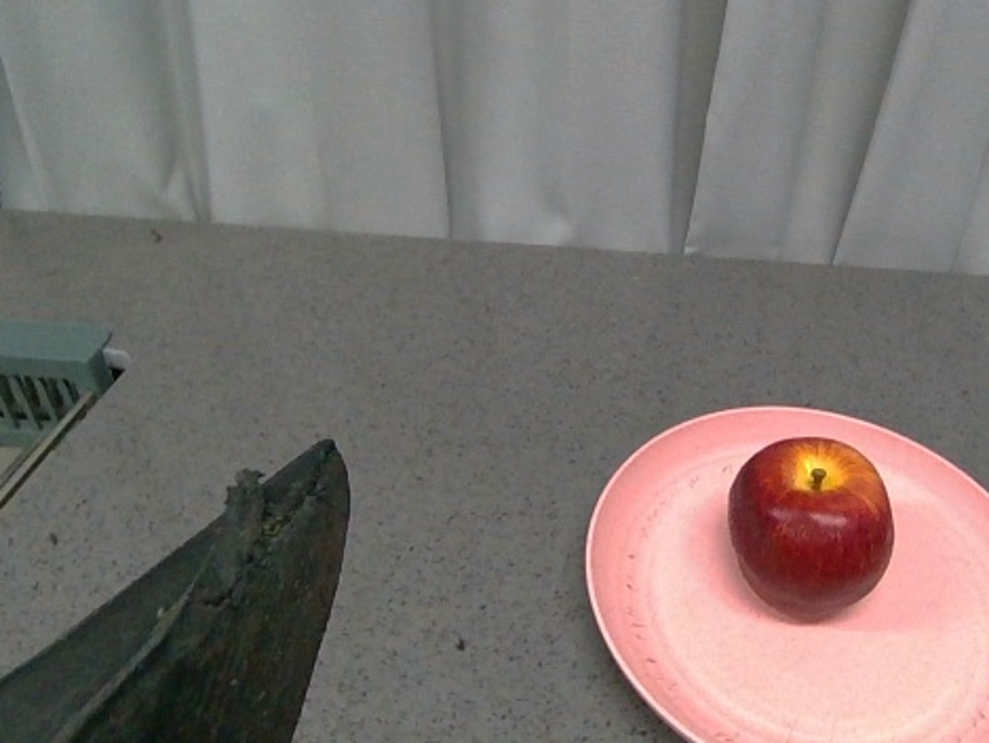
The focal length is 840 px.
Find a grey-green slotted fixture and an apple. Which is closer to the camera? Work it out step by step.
Grey-green slotted fixture: pixel (15, 387), depth ≈ 57.7 cm
Apple: pixel (810, 526), depth ≈ 37.3 cm
Comparison: 37.3 < 57.7
Closer: apple
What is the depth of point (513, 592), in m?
0.420
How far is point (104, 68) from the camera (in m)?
0.657
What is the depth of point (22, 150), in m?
0.711
